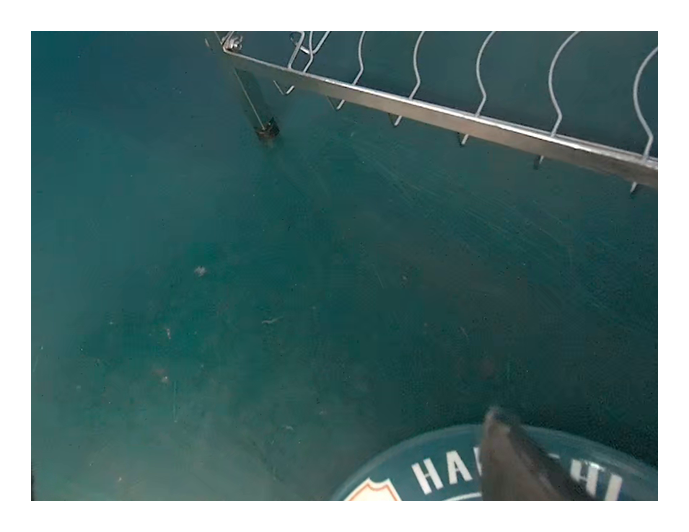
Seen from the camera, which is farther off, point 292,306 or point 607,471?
Point 292,306
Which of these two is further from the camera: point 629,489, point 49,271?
Point 49,271
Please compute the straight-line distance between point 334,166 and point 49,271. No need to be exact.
219 millimetres
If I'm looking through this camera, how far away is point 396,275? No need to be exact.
282 millimetres
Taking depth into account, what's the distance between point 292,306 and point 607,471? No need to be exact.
149 millimetres
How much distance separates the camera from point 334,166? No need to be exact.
312 millimetres
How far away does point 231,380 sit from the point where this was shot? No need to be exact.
277 millimetres
